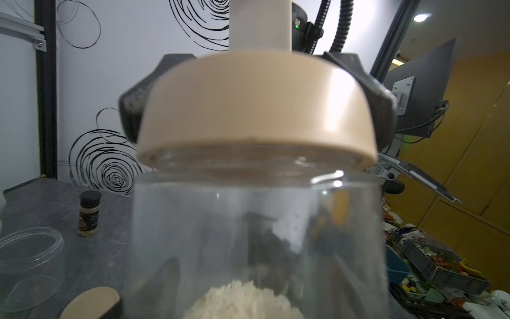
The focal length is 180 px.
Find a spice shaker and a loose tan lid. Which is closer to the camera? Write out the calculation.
Spice shaker: at (89, 213), depth: about 44.2 cm
Loose tan lid: at (91, 303), depth: about 32.6 cm
Compare the depths: 32.6 < 44.2
Closer: loose tan lid
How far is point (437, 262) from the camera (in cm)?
177.1
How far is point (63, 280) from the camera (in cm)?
36.0
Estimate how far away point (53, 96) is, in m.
0.562
